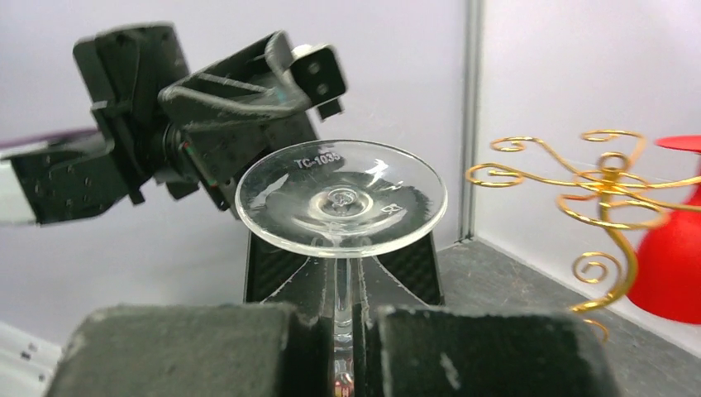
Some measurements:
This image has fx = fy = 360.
1. does the spot at pixel (212,144) sit closer to the lens than the spot at pixel (488,88) does
Yes.
2. Is the spot at pixel (287,286) in excess of 20 centimetres from the lens?
No.
3. Which is closer to the camera if you compare the spot at pixel (661,124) and the spot at pixel (502,126)?
The spot at pixel (661,124).
4. In three-dimensional space, how far apart are the spot at pixel (212,144) and the spot at pixel (502,126)? Measure in cm. No need to be exact.
Roughly 73 centimetres.
5. From where this photo was taken, how far away is the spot at pixel (623,308)? Measure in cm. No need to be exact.
Roughly 61 centimetres.
6. How far away from the viewer does the spot at pixel (494,136) sit? Measure in cm. No need to be exact.
Roughly 81 centimetres.
7. Distance between the spot at pixel (623,308) and the spot at pixel (488,88) please
Measure in cm. No need to be exact.
Roughly 50 centimetres.
